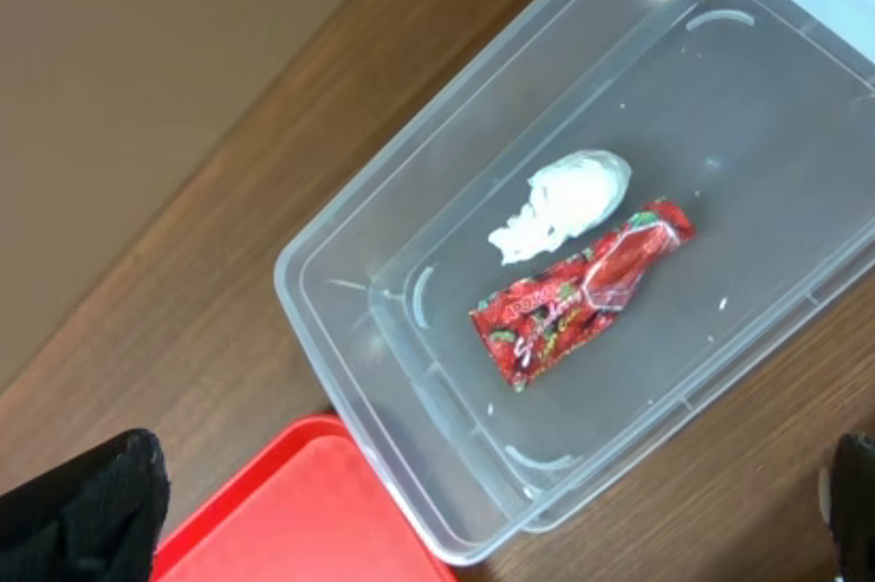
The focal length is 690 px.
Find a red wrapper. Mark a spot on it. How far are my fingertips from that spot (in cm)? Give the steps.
Where the fingertips would meet: pixel (493, 465), depth ≈ 9.5 cm
Red wrapper: pixel (555, 309), depth ≈ 39.4 cm
Forward = object depth - fingertip depth = 39.4 - 9.5 = 29.9 cm
Right of the fingertips ≈ 3.5 cm
Down from the fingertips ≈ 2.1 cm
Straight-line distance = √(forward² + right² + down²) = √(29.9² + 3.5² + 2.1²) = 30.2 cm
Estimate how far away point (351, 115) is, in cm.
50.5
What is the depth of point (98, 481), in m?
0.079
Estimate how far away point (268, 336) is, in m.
0.485
